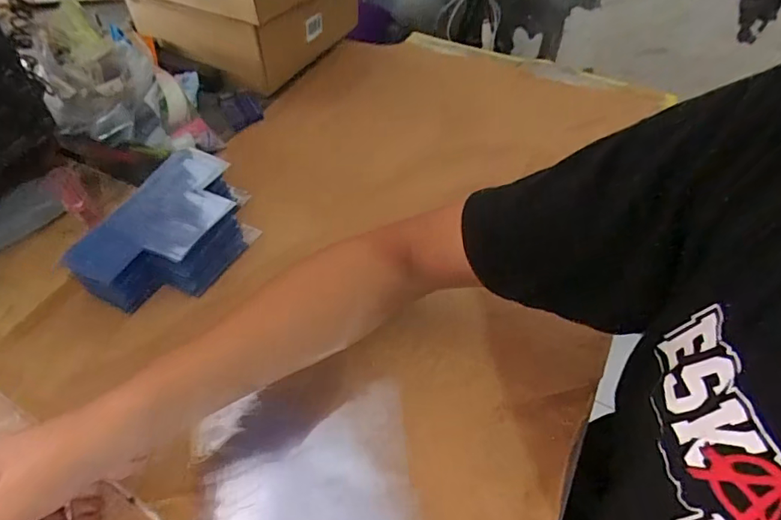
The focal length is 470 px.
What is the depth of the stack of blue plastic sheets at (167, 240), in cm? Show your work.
Edge pixels: (89, 292), (228, 163)
Physical size ~ 19.5 cm
Size in pixels = sqrt((228 - 89)**2 + (292 - 163)**2) = 190 px
Distance from the camera = focal length * physical size / size in pixels = 470 * 19.5 / 190 = 48.2 cm
